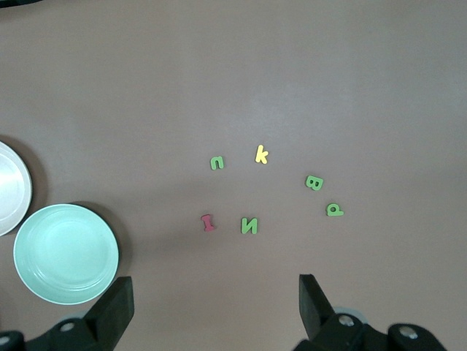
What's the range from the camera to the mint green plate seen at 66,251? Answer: 561 mm.
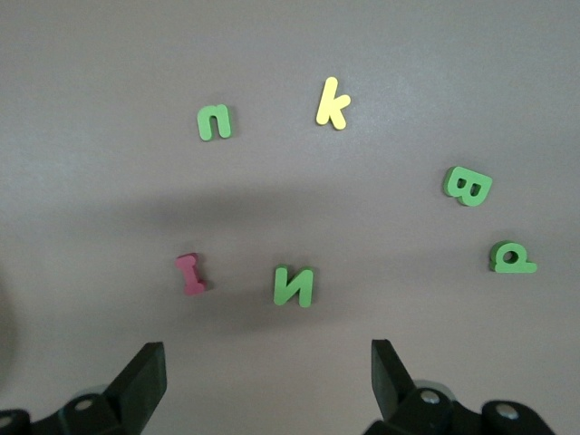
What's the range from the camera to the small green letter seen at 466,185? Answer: 260 mm.
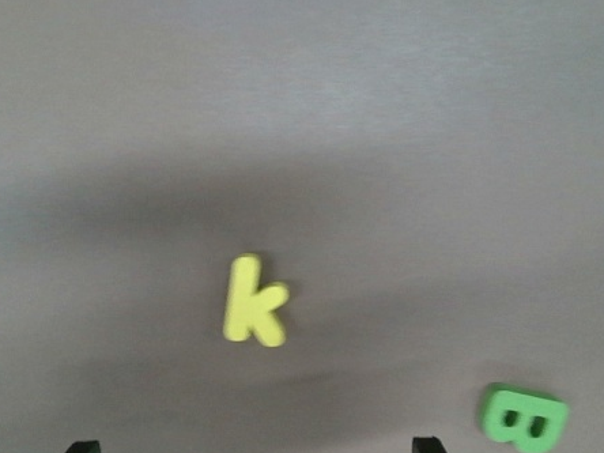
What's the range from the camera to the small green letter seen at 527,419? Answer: 208 mm.
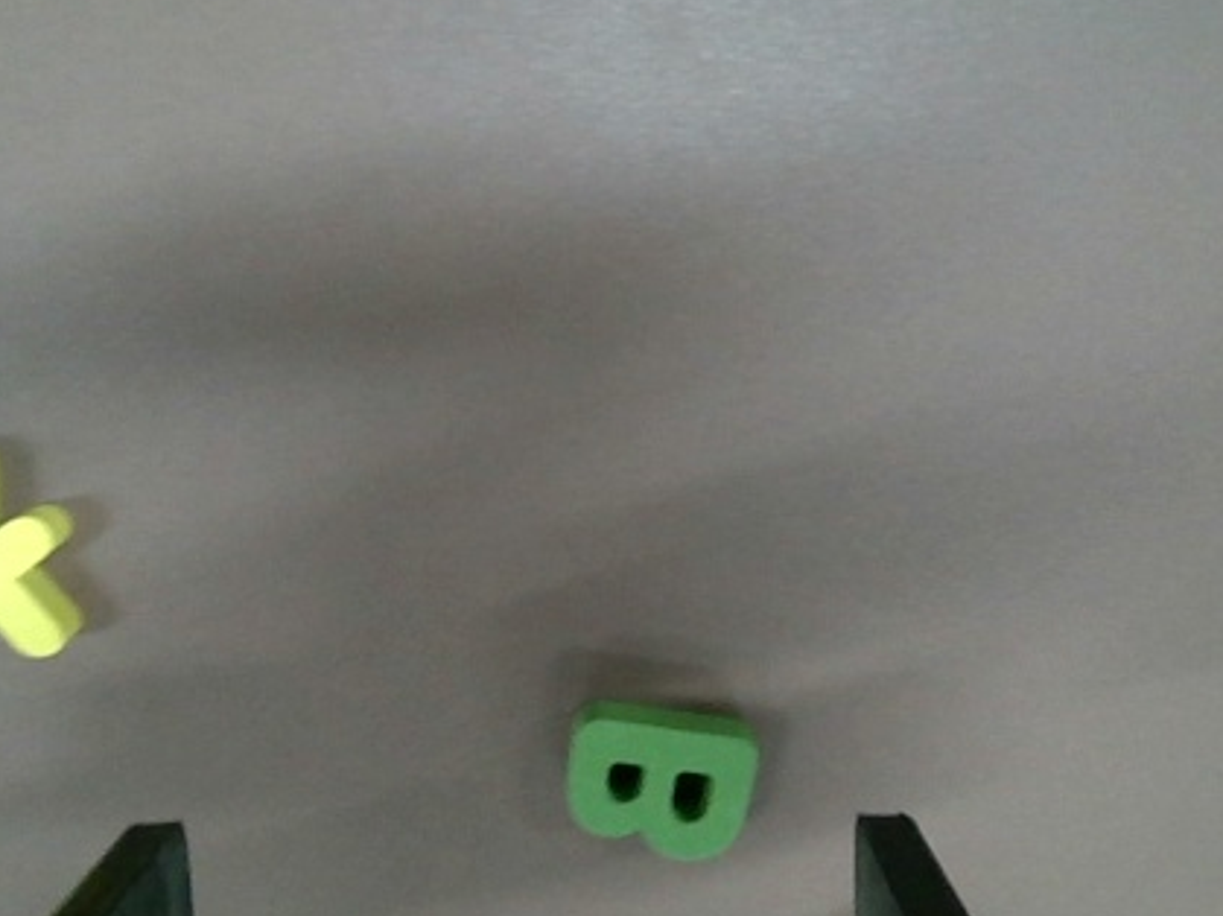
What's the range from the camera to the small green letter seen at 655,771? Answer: 191 mm.
